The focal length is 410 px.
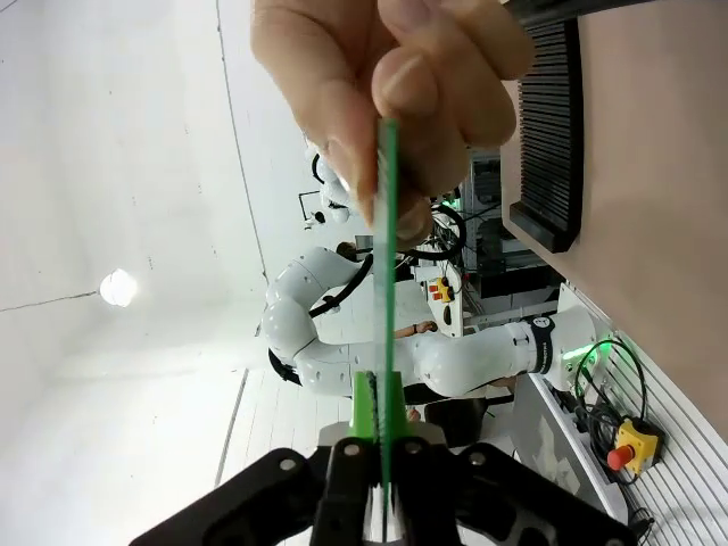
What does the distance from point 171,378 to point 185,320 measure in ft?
4.122

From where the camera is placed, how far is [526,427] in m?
1.104

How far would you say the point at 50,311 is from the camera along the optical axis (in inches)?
173.70

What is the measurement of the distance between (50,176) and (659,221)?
6051 mm

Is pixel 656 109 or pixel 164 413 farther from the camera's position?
pixel 164 413

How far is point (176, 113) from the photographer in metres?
4.165

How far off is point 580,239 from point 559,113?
19.8 centimetres

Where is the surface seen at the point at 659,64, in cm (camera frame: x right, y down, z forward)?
(31.9, -23.7, 31.7)

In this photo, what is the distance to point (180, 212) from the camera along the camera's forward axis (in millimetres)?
4783

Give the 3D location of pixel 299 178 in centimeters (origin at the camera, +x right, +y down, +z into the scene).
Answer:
(-79.3, -124.9, 479.1)

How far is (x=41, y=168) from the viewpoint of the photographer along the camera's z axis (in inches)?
160.71

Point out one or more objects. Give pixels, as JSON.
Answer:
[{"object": "PCB", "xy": [388, 283]}]

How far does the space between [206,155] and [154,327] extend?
7.857 ft

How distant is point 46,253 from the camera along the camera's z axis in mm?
4354

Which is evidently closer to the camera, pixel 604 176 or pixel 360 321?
pixel 604 176

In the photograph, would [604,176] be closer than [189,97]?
Yes

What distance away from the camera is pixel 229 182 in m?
4.692

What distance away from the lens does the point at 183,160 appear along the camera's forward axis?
14.676 feet
